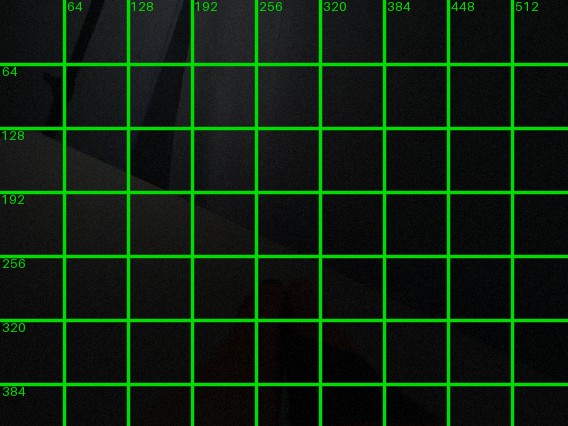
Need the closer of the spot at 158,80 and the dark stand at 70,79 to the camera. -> the dark stand at 70,79
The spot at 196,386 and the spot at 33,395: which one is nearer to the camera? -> the spot at 196,386
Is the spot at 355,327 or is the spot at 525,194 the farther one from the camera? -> the spot at 525,194
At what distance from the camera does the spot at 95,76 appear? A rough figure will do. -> ~85 cm
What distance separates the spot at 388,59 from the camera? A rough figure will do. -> ~72 cm
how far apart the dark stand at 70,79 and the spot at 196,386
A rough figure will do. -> ~63 cm
